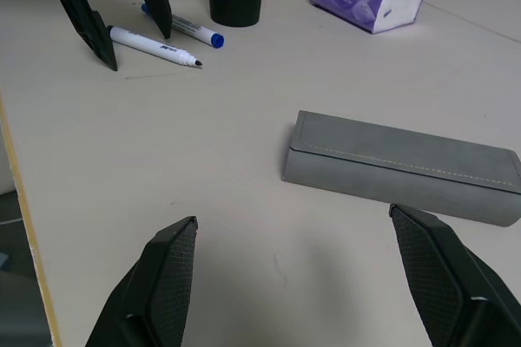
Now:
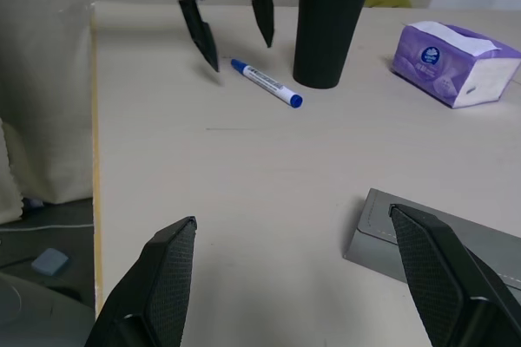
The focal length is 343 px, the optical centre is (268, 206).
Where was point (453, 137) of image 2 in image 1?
[375, 60]
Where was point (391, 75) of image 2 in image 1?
[310, 7]
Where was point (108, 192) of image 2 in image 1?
[23, 153]
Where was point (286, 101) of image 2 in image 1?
[207, 41]
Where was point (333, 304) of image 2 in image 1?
[277, 223]
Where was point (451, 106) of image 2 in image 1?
[370, 31]
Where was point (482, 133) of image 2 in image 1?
[401, 53]
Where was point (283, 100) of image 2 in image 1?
[203, 41]
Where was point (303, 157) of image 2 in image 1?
[231, 94]
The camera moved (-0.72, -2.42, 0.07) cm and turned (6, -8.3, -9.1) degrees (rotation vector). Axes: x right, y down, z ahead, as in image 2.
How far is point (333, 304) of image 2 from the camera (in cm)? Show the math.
Match in image 1: (277, 223)
Lens distortion: small
Corrected for the turn = (277, 223) rotated by (-6, 8.3, 9.1) degrees = (322, 265)
Disparity in y = 265 - 304 = -39 px
Pixels from centre = 265 - 206 = 59 px
Depth = (focal length · move down - pixels from centre · move ahead) / disparity = (343 · (-2.42) - 59 · 0.07) / (-39) = (-830.06 - 4.13) / (-39) = -834.19 / (-39) = 21.4 cm
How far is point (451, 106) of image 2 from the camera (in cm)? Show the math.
Match in image 1: (370, 31)
Lens distortion: small
Corrected for the turn = (370, 31) rotated by (-6, 8.3, 9.1) degrees = (445, 87)
Disparity in y = 87 - 106 = -19 px
Pixels from centre = 87 - 206 = -119 px
Depth = (focal length · move down - pixels from centre · move ahead) / disparity = (343 · (-2.42) - (-119) · 0.07) / (-19) = (-830.06 - (-8.33)) / (-19) = -821.73 / (-19) = 43.2 cm
